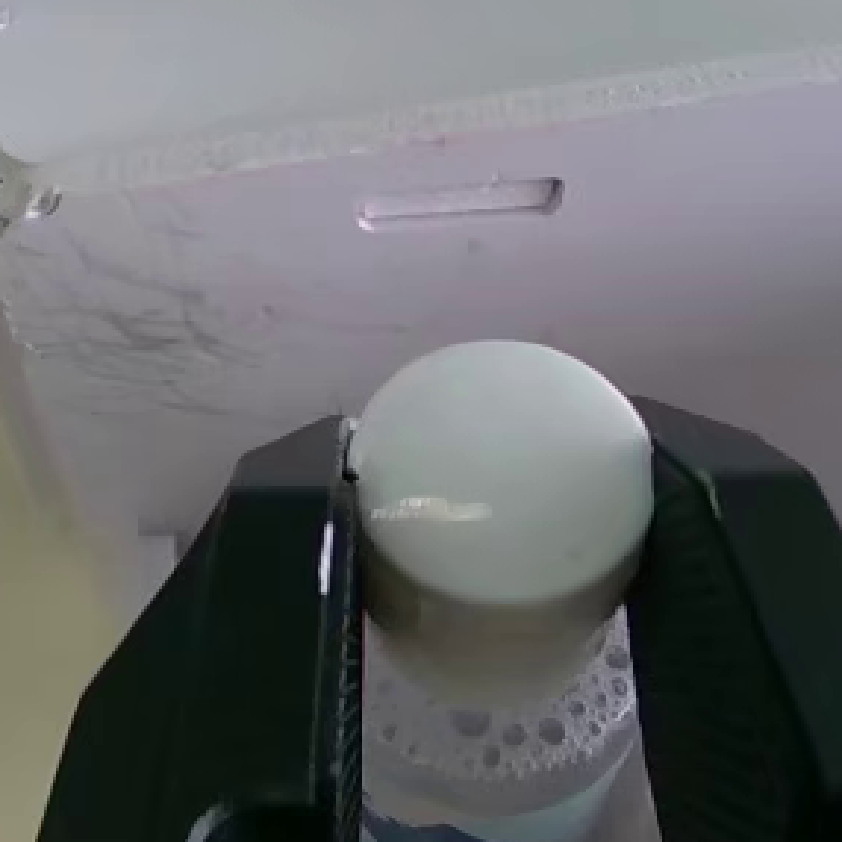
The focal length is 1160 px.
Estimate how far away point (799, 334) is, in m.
0.14
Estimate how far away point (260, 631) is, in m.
0.07
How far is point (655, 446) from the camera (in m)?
0.09
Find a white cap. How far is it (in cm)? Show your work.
Location: (501, 457)
Endpoints: (487, 343), (529, 691)
Apparent size = sqrt((529 - 487)^2 + (691 - 343)^2) = 351 px
True size ≈ 2.8 cm
Distance from the camera = focal length * true size / apparent size = 1160 * 2.8 / 351 = 9.3 cm
